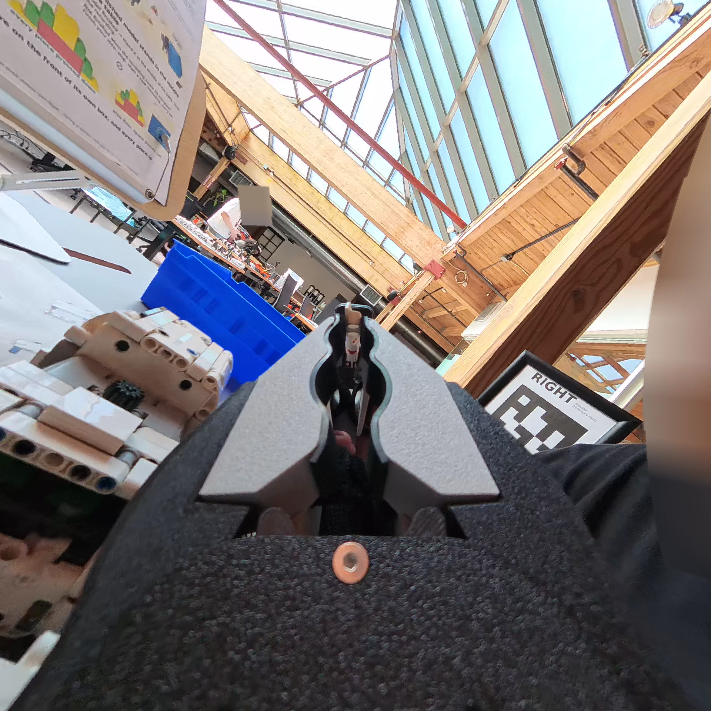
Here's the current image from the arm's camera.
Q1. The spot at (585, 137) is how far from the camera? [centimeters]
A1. 224.0 centimeters

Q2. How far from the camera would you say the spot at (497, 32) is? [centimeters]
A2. 386.5 centimeters

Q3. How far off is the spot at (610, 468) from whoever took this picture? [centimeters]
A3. 33.0 centimeters

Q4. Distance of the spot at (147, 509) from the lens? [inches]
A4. 2.4 inches

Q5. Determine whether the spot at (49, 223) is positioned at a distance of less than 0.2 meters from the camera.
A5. No

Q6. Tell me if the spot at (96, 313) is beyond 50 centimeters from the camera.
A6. No

